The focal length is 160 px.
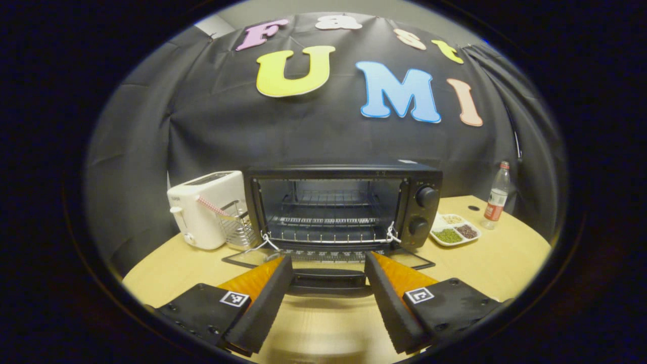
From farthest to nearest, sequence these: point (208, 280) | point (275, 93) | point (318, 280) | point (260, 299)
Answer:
point (275, 93) → point (208, 280) → point (318, 280) → point (260, 299)

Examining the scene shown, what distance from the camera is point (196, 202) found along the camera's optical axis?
10.46 inches

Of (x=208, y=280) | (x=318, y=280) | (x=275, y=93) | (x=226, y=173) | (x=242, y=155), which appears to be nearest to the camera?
(x=318, y=280)

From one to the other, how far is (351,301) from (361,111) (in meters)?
0.62

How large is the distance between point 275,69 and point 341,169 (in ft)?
2.02

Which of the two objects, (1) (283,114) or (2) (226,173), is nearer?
(2) (226,173)

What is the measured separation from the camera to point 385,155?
56.7cm

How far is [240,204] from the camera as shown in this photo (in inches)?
15.68

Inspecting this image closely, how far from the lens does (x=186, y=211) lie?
25.7 centimetres

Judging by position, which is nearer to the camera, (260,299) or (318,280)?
(260,299)

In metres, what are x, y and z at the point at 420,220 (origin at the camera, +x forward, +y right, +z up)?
(0.254, 0.177, -0.073)

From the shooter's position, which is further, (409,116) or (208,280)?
(409,116)

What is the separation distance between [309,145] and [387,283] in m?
0.55

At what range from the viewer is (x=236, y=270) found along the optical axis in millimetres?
255

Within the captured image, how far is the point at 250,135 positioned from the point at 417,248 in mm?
680

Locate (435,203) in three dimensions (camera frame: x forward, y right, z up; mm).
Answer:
(241, 203, -38)

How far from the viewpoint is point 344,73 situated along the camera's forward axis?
0.49 m

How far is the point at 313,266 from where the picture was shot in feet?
0.88

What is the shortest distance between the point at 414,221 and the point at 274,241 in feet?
0.94

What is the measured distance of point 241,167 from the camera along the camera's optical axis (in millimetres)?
594

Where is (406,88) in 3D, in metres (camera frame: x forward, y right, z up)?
(0.488, 0.341, 0.455)

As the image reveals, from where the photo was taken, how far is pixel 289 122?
21.31 inches

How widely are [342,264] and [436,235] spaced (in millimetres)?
259
